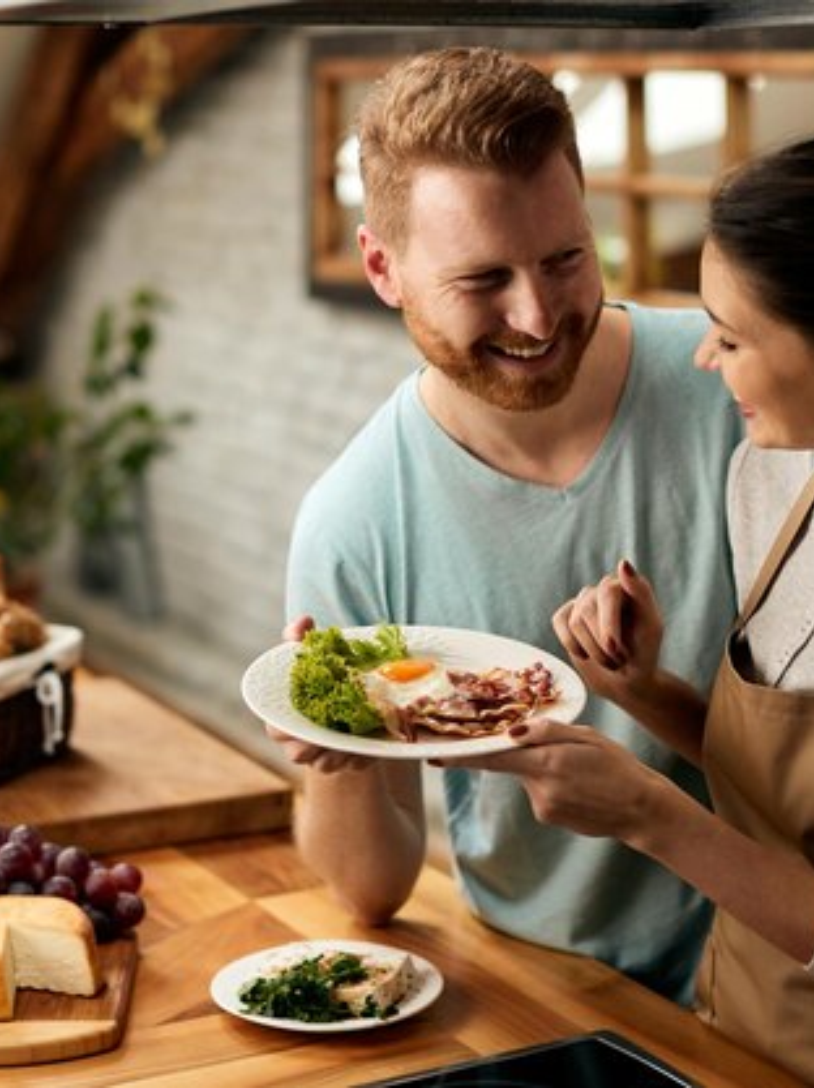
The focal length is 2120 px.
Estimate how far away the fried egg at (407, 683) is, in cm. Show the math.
Edge pixels: (366, 691), (448, 670)
Physical size ≈ 7.6 cm
Size in the image = √((448 - 366)² + (691 - 670)²) = 85 px
Depth = focal length · physical size / size in the image = 2120 · 7.6 / 85 = 189.6 cm
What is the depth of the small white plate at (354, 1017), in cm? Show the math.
Edge pixels: (208, 988), (443, 988)
Physical size ≈ 22.0 cm
Size in the image = 443 - 208 = 235 px
Depth = focal length · physical size / size in the image = 2120 · 22.0 / 235 = 198.5 cm
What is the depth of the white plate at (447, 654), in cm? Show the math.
Edge pixels: (239, 693), (588, 693)
Physical size ≈ 31.2 cm
Size in the image = 588 - 239 = 349 px
Depth = focal length · physical size / size in the image = 2120 · 31.2 / 349 = 189.5 cm
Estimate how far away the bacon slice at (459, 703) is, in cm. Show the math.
Edge pixels: (382, 708), (560, 696)
Physical size ≈ 15.7 cm
Size in the image = √((560 - 382)² + (708 - 696)²) = 178 px
Depth = focal length · physical size / size in the image = 2120 · 15.7 / 178 = 187.0 cm
